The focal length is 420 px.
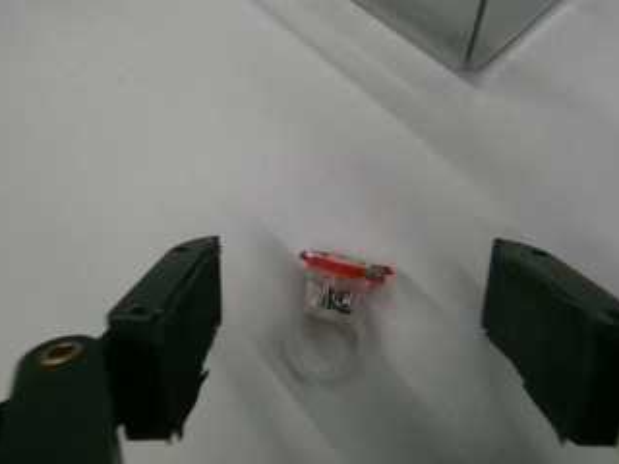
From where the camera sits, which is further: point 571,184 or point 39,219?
point 39,219

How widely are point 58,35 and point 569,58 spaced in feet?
0.622

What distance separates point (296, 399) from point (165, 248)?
60 millimetres

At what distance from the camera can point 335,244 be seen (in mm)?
121

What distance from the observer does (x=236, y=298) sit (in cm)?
12.1

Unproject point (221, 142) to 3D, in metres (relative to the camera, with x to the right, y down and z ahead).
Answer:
(-0.029, -0.030, 0.140)

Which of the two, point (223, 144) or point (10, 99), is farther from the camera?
point (10, 99)

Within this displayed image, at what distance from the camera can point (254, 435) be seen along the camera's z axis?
108 mm

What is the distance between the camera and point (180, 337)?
0.069 m

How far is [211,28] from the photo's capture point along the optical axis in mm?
158

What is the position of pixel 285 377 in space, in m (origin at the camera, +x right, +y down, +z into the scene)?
(-0.006, 0.039, 0.112)

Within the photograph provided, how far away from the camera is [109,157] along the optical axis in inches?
5.75

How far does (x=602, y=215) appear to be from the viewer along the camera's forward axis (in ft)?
0.364

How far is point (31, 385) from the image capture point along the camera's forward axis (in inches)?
2.13

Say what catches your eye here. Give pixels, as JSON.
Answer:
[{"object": "small toy ring", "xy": [341, 290]}]

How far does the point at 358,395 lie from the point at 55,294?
0.099 m

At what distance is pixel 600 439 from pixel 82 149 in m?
0.164

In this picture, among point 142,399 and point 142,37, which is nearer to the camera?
point 142,399
